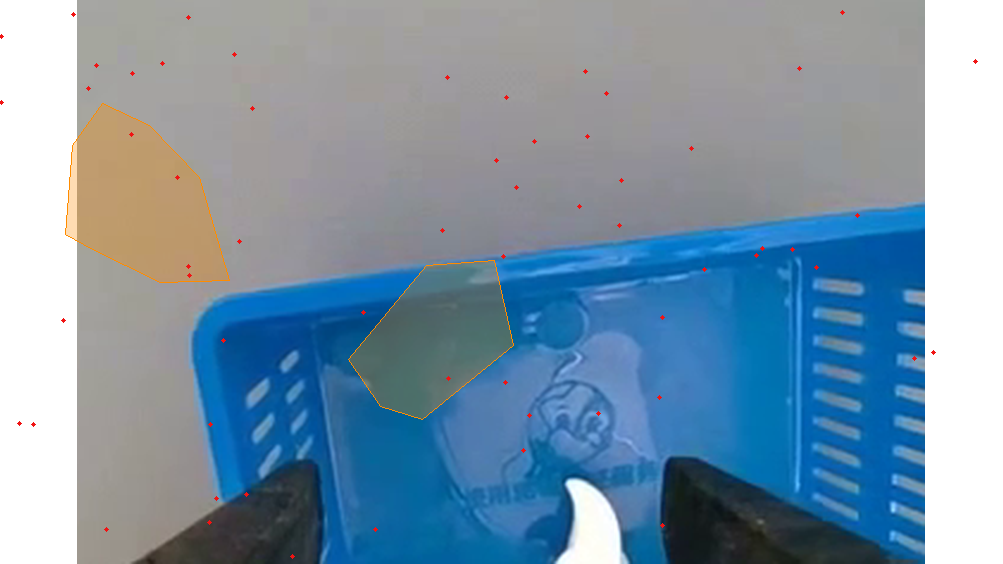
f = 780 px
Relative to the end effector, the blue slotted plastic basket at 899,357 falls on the right.
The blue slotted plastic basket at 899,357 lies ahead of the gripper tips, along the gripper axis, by 63mm.
